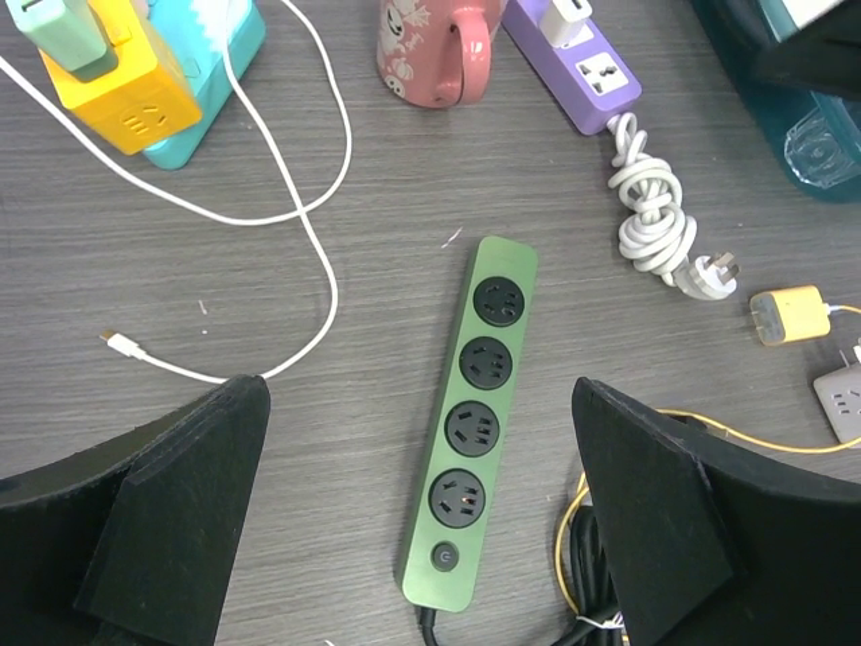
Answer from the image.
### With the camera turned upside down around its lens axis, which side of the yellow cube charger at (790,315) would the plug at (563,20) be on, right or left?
Right

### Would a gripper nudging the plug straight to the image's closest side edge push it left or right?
Right

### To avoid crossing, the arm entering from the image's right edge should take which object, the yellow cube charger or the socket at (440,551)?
The yellow cube charger

